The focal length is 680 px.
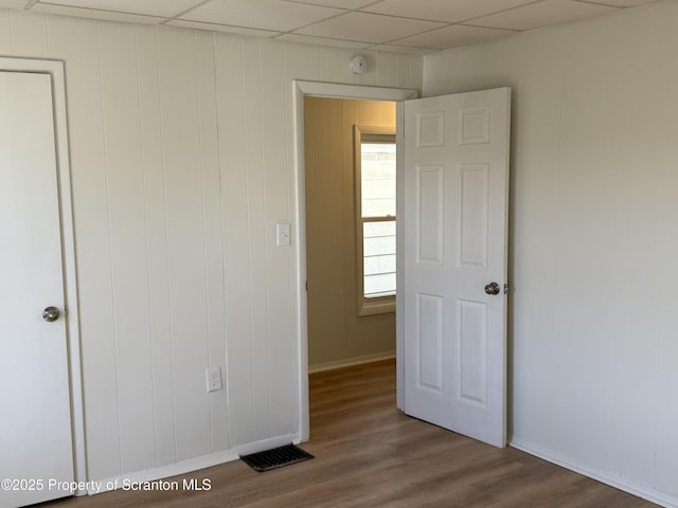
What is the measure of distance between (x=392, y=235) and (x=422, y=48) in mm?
2105

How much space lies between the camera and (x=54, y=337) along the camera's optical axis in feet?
10.5

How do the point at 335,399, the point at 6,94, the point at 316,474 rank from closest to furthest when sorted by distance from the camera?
1. the point at 6,94
2. the point at 316,474
3. the point at 335,399

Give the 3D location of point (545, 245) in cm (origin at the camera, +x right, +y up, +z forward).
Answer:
(111, 5, 368)

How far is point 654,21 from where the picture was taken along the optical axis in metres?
3.09

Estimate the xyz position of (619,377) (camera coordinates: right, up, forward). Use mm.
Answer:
(1373, -605, 3350)

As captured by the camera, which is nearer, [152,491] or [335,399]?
[152,491]

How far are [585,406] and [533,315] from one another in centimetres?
55

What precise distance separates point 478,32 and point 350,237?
7.59 feet

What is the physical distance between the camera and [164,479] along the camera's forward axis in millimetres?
3518

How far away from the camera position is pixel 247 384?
12.5ft

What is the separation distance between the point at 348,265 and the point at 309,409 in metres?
1.40

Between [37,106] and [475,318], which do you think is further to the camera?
[475,318]

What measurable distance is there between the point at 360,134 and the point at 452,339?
2.13m

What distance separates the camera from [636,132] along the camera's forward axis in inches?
126

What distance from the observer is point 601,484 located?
3.42 metres

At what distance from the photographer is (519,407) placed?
3898 mm

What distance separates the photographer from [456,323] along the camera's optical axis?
408 centimetres

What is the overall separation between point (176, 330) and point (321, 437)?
1154 millimetres

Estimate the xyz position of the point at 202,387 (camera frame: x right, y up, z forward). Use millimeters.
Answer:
(-729, -718, 3664)

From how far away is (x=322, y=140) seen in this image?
536cm

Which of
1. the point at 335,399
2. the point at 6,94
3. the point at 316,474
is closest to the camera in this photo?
the point at 6,94
